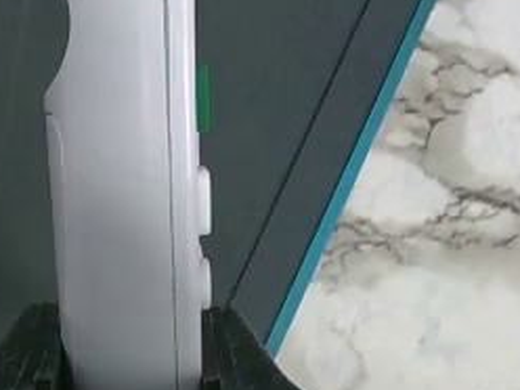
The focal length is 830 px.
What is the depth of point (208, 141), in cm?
21.8
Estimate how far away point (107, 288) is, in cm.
10.9
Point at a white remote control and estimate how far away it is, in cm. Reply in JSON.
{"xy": [131, 185], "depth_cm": 10.6}
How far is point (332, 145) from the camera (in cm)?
23.2
